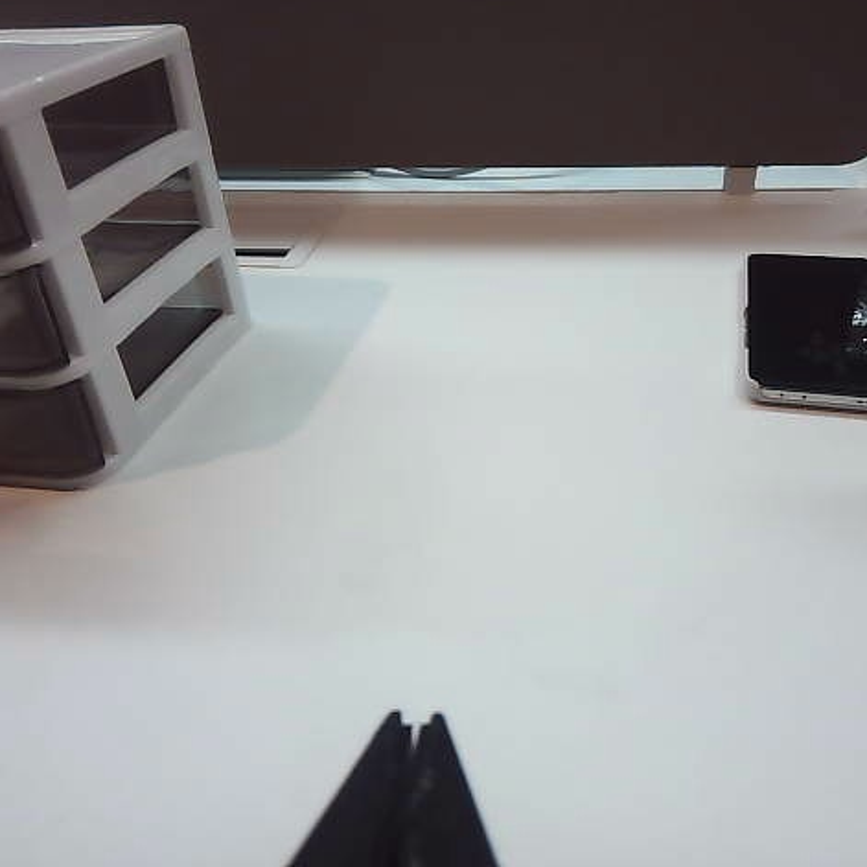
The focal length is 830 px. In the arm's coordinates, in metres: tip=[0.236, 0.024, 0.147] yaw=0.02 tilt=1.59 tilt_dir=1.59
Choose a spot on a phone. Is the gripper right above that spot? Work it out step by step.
Phone: pixel (823, 337)
Going straight down, the gripper lands: below the image
Gap right in the image ≈ 0.166 m
Gap up in the image ≈ 0.329 m
Image right, in the arm's axes = (cos(yaw), sin(yaw)) = (cos(0.02), sin(0.02)) = (1.000, 0.020)
Image up, in the arm's axes = (-sin(yaw), cos(yaw)) = (-0.020, 1.000)
Move = gap right · image right + gap up · image up = 0.166 · (1.000, 0.020) + 0.329 · (-0.020, 1.000) = (0.159, 0.332) m
Target = tip + move = (0.236, 0.024) + (0.159, 0.332) = (0.395, 0.356) m
Length of the move = √(0.159² + 0.332²) = 0.368 m
Lined up (within 0.02 m)? 0.368 ≥ 0.02, so no
